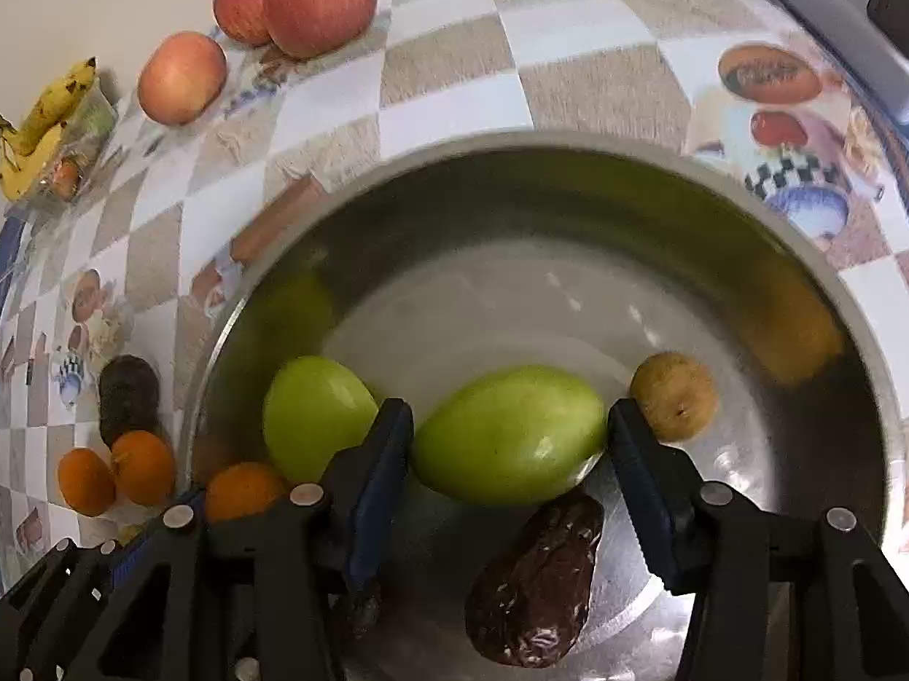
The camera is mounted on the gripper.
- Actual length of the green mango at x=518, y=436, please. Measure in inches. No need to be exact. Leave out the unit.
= 2
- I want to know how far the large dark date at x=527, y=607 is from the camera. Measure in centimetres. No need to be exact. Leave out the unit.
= 10
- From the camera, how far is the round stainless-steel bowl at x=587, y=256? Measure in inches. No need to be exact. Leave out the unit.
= 6
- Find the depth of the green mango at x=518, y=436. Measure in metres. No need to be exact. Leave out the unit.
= 0.10
